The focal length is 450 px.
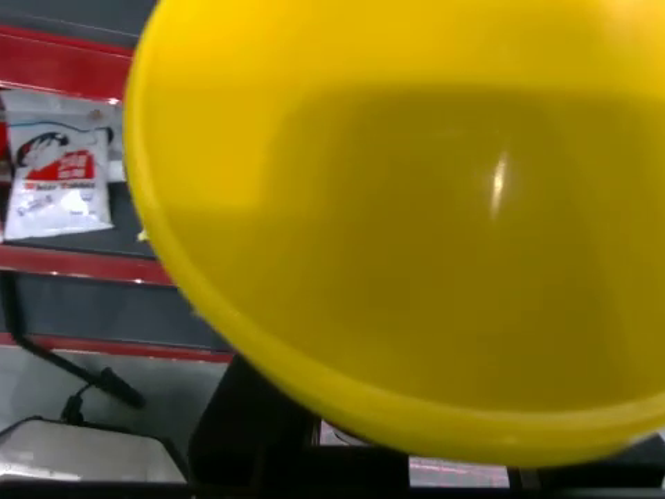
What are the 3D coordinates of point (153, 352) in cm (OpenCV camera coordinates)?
(-39.8, 23.1, 103.7)

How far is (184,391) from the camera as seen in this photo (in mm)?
1073

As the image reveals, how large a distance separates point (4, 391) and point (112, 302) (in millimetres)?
291

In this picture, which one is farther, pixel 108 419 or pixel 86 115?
pixel 108 419

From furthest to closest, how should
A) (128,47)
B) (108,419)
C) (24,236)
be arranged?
(108,419), (24,236), (128,47)

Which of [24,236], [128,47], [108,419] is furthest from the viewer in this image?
[108,419]

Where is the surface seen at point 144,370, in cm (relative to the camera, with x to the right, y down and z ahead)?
(-43.2, 28.2, 107.7)

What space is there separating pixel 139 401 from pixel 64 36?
937mm

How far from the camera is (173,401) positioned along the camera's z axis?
106.5cm

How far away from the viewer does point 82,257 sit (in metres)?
0.682

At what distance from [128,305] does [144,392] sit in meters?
0.204

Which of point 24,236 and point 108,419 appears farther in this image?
point 108,419

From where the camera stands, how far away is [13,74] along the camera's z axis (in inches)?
12.28

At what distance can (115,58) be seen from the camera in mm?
298

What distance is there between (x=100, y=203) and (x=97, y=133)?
0.340 ft

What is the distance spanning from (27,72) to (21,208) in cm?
42.6

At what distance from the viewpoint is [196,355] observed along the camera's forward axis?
3.427 ft

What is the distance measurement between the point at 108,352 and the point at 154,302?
0.469 ft

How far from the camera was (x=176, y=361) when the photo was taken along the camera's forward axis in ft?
3.568

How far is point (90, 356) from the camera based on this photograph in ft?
3.539

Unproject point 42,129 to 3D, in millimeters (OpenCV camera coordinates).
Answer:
(-414, -172, 676)

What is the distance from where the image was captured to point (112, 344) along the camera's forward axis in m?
1.030
